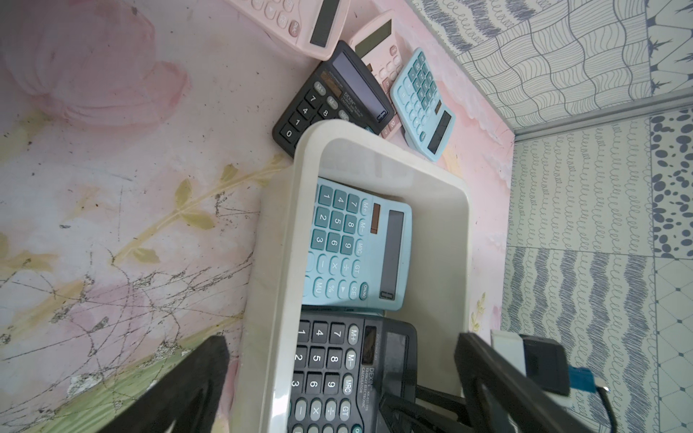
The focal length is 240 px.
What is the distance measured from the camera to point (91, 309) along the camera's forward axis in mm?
192

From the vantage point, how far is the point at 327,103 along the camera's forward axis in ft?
1.000

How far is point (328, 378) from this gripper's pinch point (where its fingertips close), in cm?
17.3

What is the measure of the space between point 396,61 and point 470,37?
26.8 cm

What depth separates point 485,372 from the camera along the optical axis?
0.081m

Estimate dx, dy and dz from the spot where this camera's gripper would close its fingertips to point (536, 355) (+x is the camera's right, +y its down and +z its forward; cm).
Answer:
(14.3, 4.9, 8.3)

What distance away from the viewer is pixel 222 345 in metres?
0.094

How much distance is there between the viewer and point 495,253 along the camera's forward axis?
646 mm

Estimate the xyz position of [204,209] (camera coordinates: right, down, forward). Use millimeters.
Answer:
(-136, -2, 241)

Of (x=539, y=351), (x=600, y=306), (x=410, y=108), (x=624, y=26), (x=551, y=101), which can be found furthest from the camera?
(x=551, y=101)

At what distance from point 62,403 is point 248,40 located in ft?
1.120

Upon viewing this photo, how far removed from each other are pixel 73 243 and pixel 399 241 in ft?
0.958

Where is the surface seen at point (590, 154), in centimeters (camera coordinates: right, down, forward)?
(67.4, -14.4, 65.9)

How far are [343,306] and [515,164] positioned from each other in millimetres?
825

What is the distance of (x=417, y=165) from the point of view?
21.2 cm

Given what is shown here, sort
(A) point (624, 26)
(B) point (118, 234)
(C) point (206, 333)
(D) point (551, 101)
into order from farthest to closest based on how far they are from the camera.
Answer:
(D) point (551, 101) → (A) point (624, 26) → (C) point (206, 333) → (B) point (118, 234)

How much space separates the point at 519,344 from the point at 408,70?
1.188 ft

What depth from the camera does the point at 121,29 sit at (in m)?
0.206

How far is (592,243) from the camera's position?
613 mm

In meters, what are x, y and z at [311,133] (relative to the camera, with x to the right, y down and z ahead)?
(-0.019, -0.045, 0.150)

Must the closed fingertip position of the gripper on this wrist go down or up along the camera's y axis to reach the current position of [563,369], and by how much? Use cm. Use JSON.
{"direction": "down", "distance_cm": 5.3}

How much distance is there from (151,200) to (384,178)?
0.705ft

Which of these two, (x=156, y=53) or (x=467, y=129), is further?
(x=467, y=129)

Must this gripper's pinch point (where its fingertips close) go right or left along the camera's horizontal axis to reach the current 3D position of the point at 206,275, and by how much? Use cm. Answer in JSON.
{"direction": "left", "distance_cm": 13.4}

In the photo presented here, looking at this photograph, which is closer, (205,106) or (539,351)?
(539,351)

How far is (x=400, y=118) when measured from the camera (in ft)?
1.309

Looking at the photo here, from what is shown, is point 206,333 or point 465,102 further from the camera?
point 465,102
